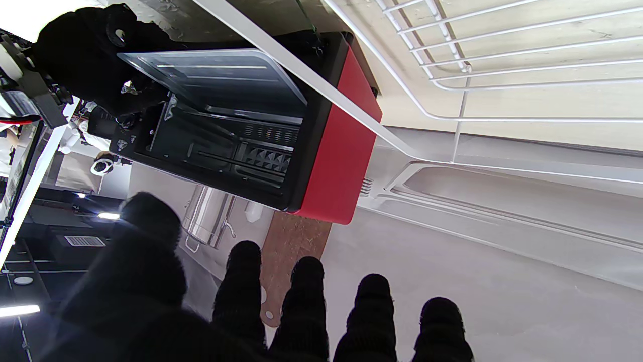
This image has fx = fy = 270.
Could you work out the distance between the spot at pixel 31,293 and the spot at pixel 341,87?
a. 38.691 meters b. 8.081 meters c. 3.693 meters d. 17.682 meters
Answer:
c. 3.693 meters
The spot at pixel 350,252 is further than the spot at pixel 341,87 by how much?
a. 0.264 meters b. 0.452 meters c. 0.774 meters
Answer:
a. 0.264 meters
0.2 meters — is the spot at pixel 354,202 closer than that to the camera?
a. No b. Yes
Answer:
a. No
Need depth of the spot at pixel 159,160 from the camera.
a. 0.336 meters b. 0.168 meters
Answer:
a. 0.336 meters
